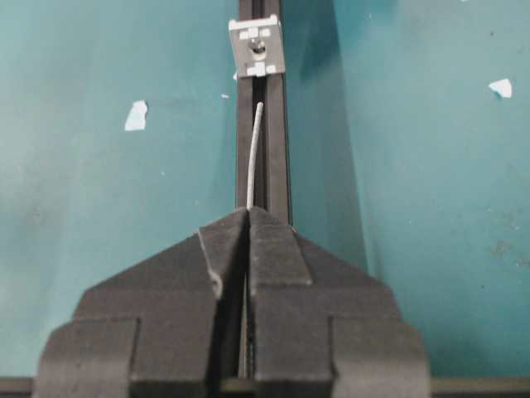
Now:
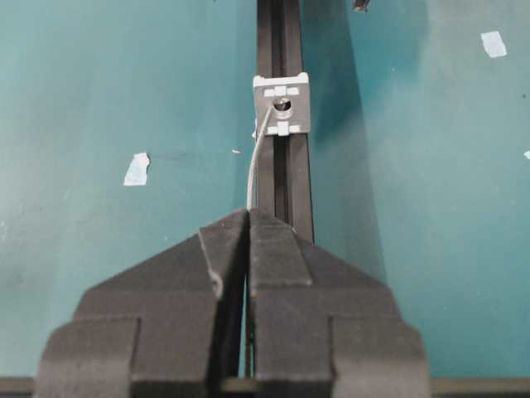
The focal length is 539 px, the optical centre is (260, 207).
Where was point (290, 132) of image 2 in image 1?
[266, 72]
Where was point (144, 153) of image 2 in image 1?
[142, 101]
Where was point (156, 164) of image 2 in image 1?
[153, 111]
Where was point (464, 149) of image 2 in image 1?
[435, 85]
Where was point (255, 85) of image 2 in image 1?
[230, 29]
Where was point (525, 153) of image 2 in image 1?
[490, 86]
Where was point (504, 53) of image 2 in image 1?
out of view
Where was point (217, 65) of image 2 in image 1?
[207, 17]
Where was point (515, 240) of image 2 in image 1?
[477, 164]
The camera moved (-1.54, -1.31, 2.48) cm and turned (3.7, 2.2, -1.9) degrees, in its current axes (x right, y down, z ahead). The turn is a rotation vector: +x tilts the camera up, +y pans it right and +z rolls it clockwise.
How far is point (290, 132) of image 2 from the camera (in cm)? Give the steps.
In image 1: (266, 72)
Lens distortion: small
Without the rotation = (266, 72) rotated by (-3.7, -2.2, 1.9) degrees = (249, 108)
Parallax in x = 249 - 290 = -41 px
Pixels from centre = 249 - 260 = -11 px
Depth = (focal length * move right - pixels from centre * move ahead) / parallax = (539 * (-1.54) - (-11) * 2.48) / (-41) = (-830.06 - (-27.28)) / (-41) = -802.78 / (-41) = 19.6 cm
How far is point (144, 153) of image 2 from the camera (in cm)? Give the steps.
In image 1: (142, 101)
Lens distortion: small
Without the rotation = (142, 101) rotated by (-3.7, -2.2, 1.9) degrees = (125, 132)
Parallax in y = 132 - 153 = -21 px
Pixels from centre = 132 - 207 = -75 px
Depth = (focal length * move down - pixels from centre * move ahead) / parallax = (539 * (-1.31) - (-75) * 2.48) / (-21) = (-706.09 - (-186)) / (-21) = -520.09 / (-21) = 24.8 cm
